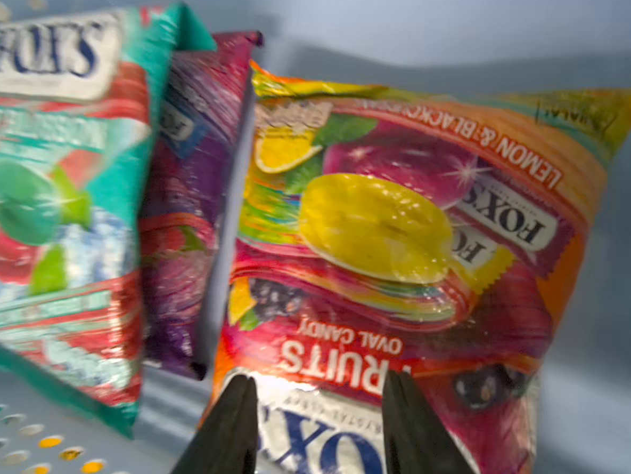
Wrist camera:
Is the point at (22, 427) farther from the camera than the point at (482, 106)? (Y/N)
Y
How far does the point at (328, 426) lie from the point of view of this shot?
about 12.1 centimeters
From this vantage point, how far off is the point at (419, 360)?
about 11.6 centimeters
